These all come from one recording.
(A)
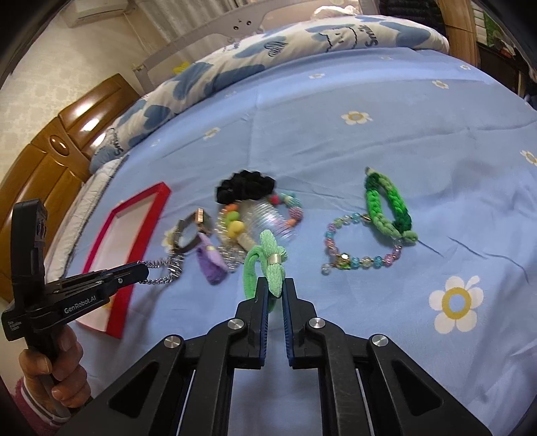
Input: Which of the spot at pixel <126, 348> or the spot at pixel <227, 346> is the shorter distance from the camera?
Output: the spot at pixel <227, 346>
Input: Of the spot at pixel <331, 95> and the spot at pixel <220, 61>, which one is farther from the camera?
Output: the spot at pixel <220, 61>
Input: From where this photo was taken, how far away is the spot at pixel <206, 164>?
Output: approx. 35.8cm
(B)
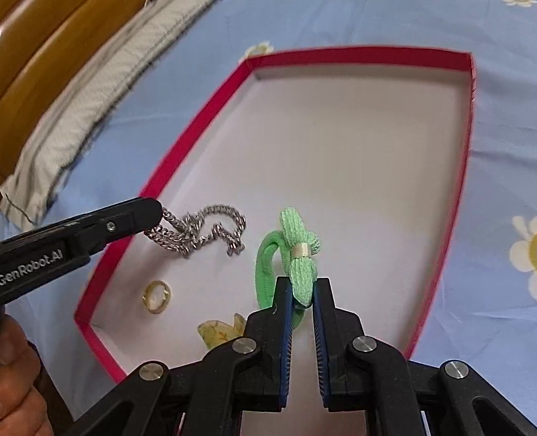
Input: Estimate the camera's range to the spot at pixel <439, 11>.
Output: approx. 21.9cm
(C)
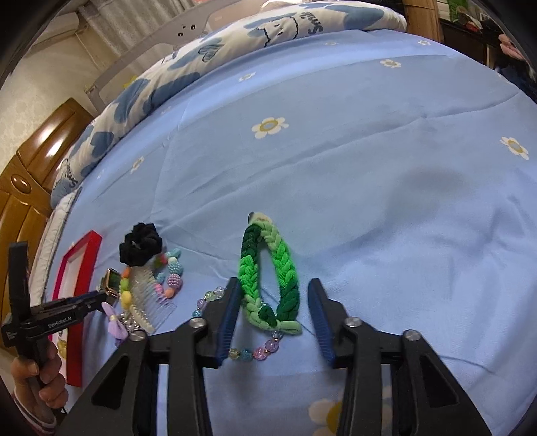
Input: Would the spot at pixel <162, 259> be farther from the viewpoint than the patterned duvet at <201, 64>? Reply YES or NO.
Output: NO
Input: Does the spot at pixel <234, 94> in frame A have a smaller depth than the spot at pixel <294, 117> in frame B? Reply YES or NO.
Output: NO
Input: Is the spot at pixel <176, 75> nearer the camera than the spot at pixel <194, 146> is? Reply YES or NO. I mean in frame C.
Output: NO
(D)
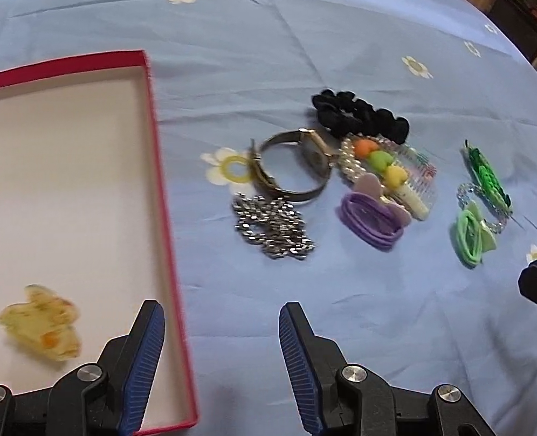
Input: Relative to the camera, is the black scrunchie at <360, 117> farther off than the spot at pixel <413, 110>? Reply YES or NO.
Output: NO
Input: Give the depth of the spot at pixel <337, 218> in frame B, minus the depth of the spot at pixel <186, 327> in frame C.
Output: 9.5cm
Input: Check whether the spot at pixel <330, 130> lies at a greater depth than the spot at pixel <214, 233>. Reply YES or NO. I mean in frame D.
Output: YES
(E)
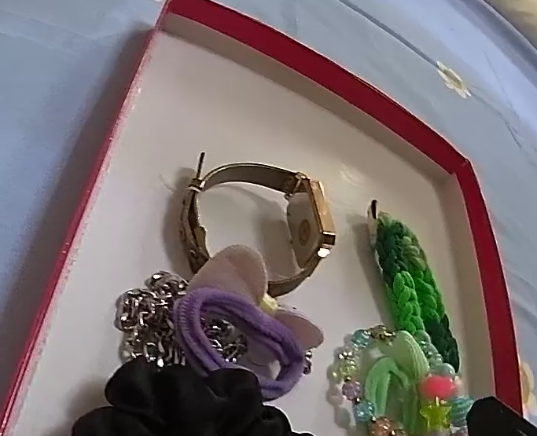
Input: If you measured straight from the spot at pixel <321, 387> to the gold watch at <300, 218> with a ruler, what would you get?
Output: approx. 6.7cm
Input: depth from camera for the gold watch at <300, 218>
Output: approx. 19.8cm
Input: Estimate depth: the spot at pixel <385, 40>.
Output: approx. 40.7cm
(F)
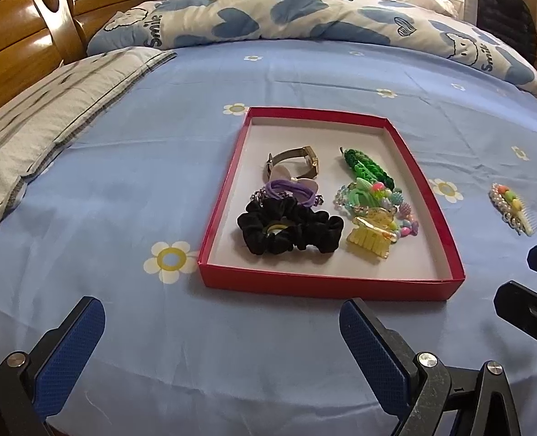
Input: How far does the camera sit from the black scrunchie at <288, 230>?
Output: approx. 22.9cm
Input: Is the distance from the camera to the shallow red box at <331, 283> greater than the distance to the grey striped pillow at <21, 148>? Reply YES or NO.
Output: NO
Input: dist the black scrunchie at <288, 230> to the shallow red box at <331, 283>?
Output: approx. 6.1cm
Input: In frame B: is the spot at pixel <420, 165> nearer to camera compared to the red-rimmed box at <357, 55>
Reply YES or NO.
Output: YES
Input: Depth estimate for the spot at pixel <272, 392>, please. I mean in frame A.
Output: approx. 11.6cm
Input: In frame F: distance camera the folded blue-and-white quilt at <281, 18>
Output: approx. 75.2cm
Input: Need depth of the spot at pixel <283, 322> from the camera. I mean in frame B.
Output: approx. 9.1cm
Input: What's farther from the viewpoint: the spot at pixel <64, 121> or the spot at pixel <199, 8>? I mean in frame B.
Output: the spot at pixel <199, 8>
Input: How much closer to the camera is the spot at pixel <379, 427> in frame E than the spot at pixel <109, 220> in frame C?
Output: 14.3cm
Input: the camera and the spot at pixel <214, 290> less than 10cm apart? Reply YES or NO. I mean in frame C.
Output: NO
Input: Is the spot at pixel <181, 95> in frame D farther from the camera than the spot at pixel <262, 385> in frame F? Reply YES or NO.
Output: YES
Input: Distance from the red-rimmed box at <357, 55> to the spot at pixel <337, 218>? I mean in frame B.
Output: approx. 14.3cm
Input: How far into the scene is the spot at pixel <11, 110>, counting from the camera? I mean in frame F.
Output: approx. 41.7cm
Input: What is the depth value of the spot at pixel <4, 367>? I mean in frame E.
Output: approx. 11.4cm
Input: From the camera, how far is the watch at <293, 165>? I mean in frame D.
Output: approx. 24.9cm
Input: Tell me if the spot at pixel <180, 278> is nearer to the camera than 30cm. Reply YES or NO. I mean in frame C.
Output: YES
